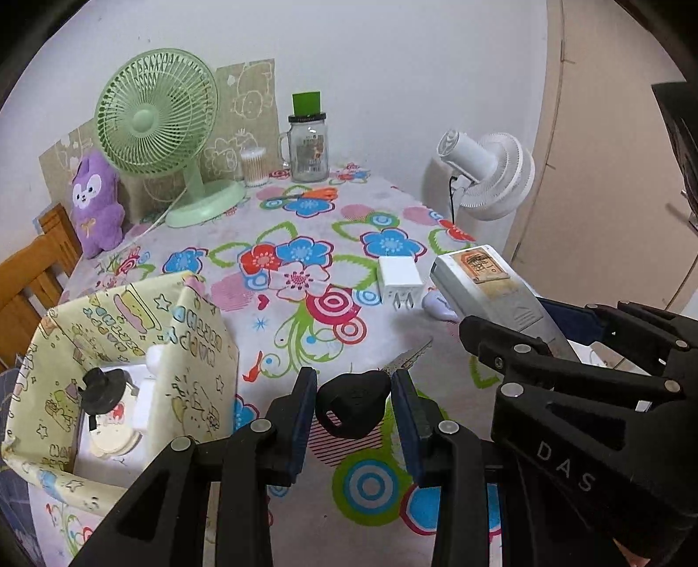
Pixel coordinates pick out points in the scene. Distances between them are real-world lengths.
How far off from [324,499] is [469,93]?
99.4 centimetres

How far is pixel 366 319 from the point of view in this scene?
0.819 ft

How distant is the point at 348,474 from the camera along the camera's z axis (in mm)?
148

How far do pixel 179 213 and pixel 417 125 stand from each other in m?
0.651

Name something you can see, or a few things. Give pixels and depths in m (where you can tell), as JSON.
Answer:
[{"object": "black-headed key", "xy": [354, 407], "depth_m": 0.106}, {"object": "pale lilac gadget", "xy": [439, 306], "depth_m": 0.251}, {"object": "cotton-swab jar", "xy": [254, 167], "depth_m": 0.494}, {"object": "glass mug jar", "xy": [308, 145]}, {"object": "yellow patterned open box", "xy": [129, 349], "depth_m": 0.176}, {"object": "green desk fan", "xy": [157, 129], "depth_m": 0.259}]

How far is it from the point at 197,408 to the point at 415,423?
0.115 m

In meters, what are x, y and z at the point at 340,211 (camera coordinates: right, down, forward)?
(-0.013, -0.111, 0.409)

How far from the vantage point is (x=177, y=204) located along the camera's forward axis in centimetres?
43.3

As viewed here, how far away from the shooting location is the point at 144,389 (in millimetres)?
128

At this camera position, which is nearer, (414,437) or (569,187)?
(414,437)

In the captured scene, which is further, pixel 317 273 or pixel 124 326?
pixel 317 273

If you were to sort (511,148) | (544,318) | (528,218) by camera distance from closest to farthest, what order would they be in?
(544,318), (511,148), (528,218)

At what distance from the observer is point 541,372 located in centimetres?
6.7

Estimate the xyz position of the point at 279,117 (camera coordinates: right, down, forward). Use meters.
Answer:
(-0.157, -0.381, 0.516)

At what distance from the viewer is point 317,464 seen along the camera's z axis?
15.3 centimetres

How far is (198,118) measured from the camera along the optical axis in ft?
0.940

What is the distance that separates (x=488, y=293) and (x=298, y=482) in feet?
0.549

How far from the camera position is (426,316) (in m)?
0.252
